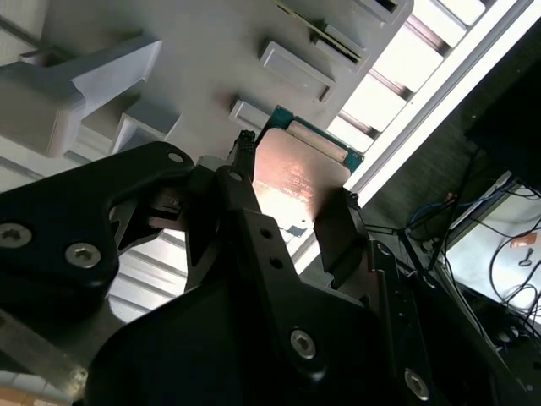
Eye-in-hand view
- Need the closer of the surface at <212, 324> and the surface at <539, 205> to the camera.
- It's the surface at <212, 324>.
- how far is the surface at <46, 83> from the surface at <489, 34> in real life
- Approximately 283 millimeters.
- Compared with the surface at <461, 244>, is the surface at <489, 34> farther from the camera? (Y/N)
- N
- distance from camera to the surface at <46, 83>?
- About 127 millimeters from the camera.
- If I'm looking through this camera, how far away is the surface at <432, 153>?
- The depth is 1206 millimeters.
- Give the 3D distance separating the surface at <212, 324> and the surface at <539, 205>.
- 1444 millimeters
